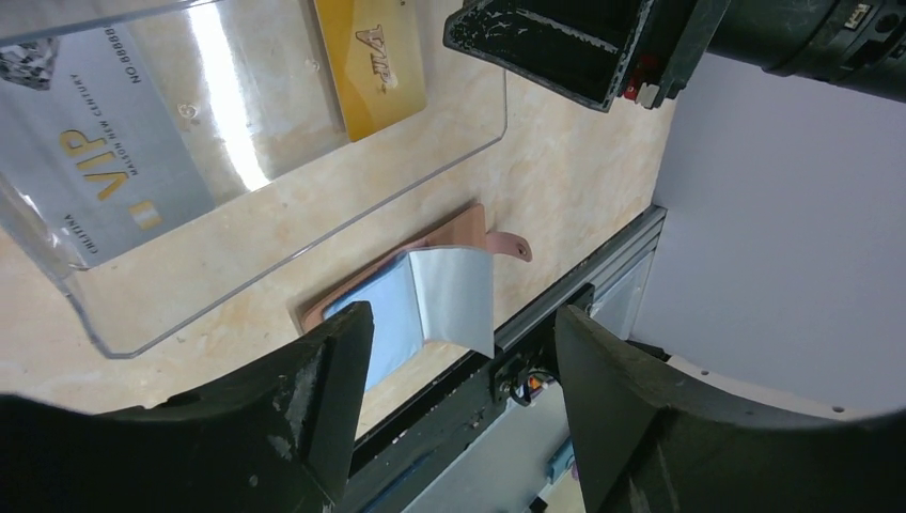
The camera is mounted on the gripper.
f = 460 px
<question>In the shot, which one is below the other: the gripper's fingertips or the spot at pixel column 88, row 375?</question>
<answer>the spot at pixel column 88, row 375</answer>
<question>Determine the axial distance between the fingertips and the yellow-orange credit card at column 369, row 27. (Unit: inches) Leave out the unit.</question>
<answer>6.1</answer>
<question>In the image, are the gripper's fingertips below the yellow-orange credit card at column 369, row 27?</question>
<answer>yes</answer>
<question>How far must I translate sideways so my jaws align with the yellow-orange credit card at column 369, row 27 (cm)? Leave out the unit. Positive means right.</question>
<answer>-4.6</answer>
